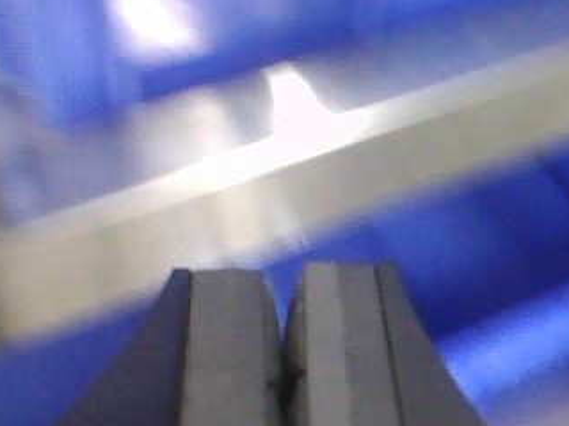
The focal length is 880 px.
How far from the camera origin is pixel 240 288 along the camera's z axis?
4.33 inches

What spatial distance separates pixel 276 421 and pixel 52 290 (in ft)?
0.754

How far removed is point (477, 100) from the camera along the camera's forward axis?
33.5 centimetres

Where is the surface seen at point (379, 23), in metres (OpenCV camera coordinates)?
(0.037, -0.074, 0.341)

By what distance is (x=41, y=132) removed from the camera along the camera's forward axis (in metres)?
0.308

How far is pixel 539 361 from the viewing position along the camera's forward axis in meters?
0.783

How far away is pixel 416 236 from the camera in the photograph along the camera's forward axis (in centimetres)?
91.2

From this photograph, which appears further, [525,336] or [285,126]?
[525,336]

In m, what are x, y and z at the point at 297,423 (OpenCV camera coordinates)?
(0.001, 0.020, 0.089)

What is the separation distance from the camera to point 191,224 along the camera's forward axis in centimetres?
31.2

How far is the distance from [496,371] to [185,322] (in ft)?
2.247

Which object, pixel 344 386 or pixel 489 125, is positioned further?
pixel 489 125

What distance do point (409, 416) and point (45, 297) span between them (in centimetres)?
23.7

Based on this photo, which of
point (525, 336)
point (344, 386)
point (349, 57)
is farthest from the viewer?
point (525, 336)

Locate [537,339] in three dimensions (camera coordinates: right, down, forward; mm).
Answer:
(206, 102, 743)

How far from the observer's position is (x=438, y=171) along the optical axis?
1.168ft

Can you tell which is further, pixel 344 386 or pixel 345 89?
pixel 345 89

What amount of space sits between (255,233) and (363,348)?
0.764 ft

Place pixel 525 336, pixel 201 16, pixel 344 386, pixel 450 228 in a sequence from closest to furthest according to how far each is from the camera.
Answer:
pixel 344 386, pixel 201 16, pixel 525 336, pixel 450 228

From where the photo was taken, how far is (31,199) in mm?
290

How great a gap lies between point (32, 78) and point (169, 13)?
51 millimetres

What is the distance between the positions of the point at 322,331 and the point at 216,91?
23.1 centimetres

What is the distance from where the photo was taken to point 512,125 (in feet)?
1.172
